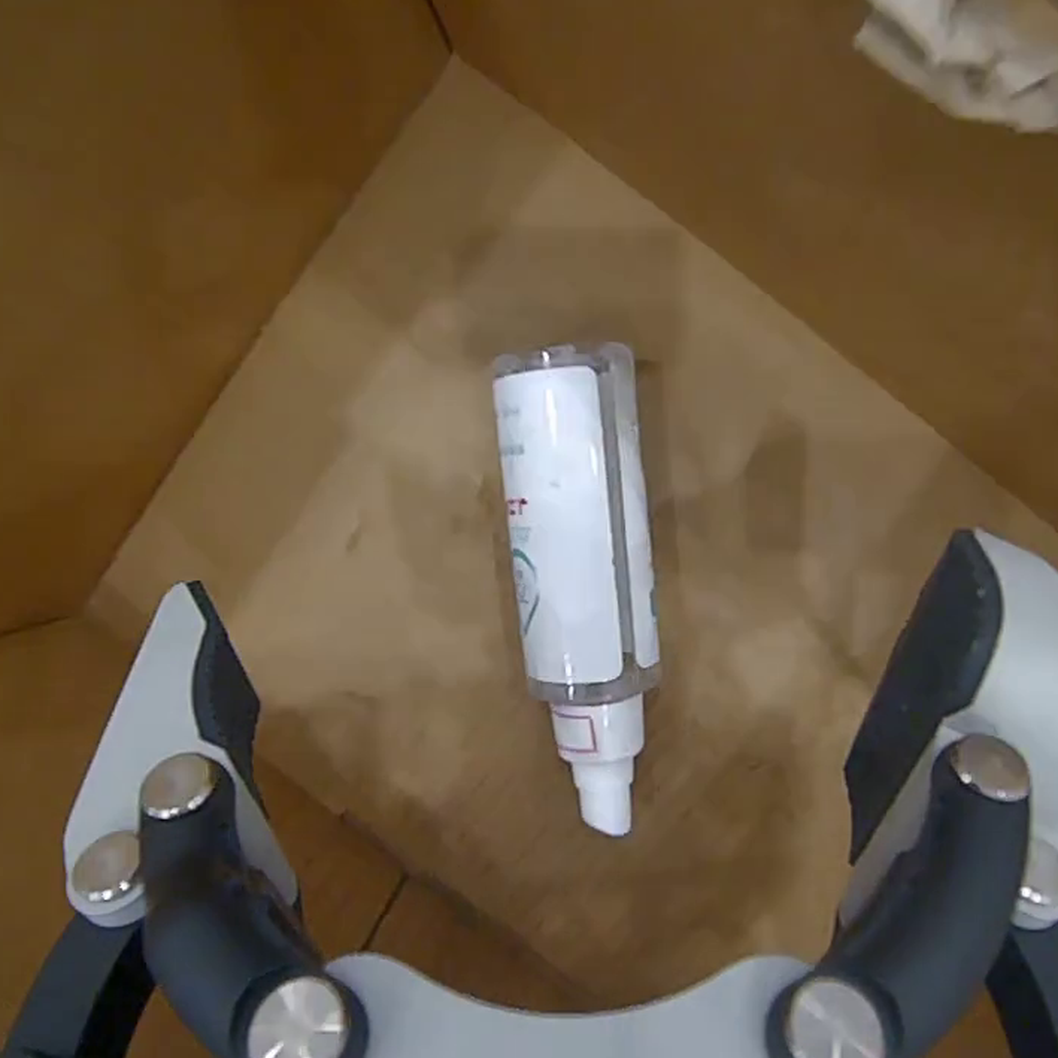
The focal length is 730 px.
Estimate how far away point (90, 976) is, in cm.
7.0
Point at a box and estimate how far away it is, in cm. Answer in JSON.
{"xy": [44, 315], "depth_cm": 15.3}
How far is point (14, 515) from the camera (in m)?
0.185
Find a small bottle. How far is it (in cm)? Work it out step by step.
Pixel: (572, 560)
Opposite edges: (561, 345), (604, 834)
Size in pixels = √((604 − 561)² + (834 − 345)²) = 491 px
Real size ≈ 13.8 cm
Distance from the camera = focal length × real size ÷ size in pixels = 730 × 13.8 ÷ 491 = 20.5 cm
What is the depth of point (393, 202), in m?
0.219
